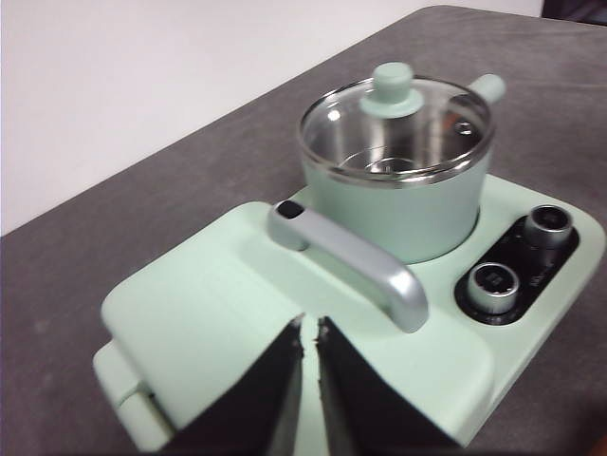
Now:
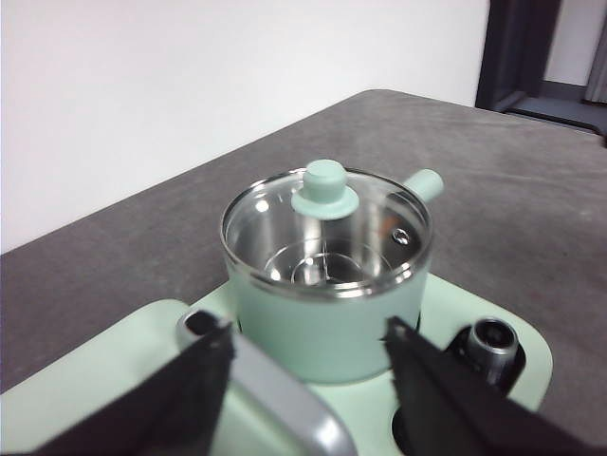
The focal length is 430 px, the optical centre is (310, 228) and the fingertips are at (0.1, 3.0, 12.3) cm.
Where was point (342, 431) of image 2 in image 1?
[415, 280]
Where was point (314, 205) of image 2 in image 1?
[383, 106]
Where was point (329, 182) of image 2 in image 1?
[397, 81]
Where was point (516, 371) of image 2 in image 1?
[570, 249]
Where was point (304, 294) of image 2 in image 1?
[377, 182]
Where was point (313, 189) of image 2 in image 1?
[382, 90]
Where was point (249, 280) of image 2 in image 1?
[328, 174]
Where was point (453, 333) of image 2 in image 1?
[511, 222]
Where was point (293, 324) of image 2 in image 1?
[369, 210]
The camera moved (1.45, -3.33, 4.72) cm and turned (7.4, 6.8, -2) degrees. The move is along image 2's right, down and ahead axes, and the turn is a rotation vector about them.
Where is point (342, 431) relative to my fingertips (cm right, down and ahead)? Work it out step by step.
Match in image 1: (415, 280)
Lens distortion: small
Corrected for the turn = (415, 280) rotated by (-7.4, -6.8, 2) degrees = (361, 339)
Disparity in y = 339 − 431 = -92 px
Pixels from centre = 339 − 228 = 111 px
Depth = (focal length × move down − pixels from centre × move ahead) ÷ disparity = (430 × (-3.33) − 111 × 4.72) ÷ (-92) = (-1431.9 − 523.92) ÷ (-92) = -1955.82 ÷ (-92) = 21.3 cm
Right of the camera = (x − centre x) × depth ÷ focal length = (342 − 310) × 21.3 ÷ 430 = 1.6 cm
Down from the camera = (y − centre y) × depth ÷ focal length = (431 − 228) × 21.3 ÷ 430 = 10.1 cm
From the fingertips = (right, down, depth) − fingertips = (1.6, 10.1, 21.3) − (0.1, 3.0, 12.3) = (1.5, 7.1, 9.0) cm
Would closing now pinch that exact spot? no
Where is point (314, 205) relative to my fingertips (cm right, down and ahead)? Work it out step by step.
Match in image 1: (383, 106)
Lens distortion: small
Corrected for the turn = (383, 106) rotated by (-7.4, -6.8, 2) degrees = (333, 167)
Disparity in y = 167 − 205 = -38 px
Pixels from centre = 167 − 228 = -61 px
Depth = (focal length × move down − pixels from centre × move ahead) ÷ disparity = (430 × (-3.33) − (-61) × 4.72) ÷ (-38) = (-1431.9 − (-287.92)) ÷ (-38) = -1143.98 ÷ (-38) = 30.1 cm
Right of the camera = (x − centre x) × depth ÷ focal length = (314 − 310) × 30.1 ÷ 430 = 0.3 cm
Down from the camera = (y − centre y) × depth ÷ focal length = (205 − 228) × 30.1 ÷ 430 = -1.6 cm
From the fingertips = (right, down, depth) − fingertips = (0.3, -1.6, 30.1) − (0.1, 3.0, 12.3) = (0.2, -4.6, 17.8) cm
Would closing now pinch that exact spot? no
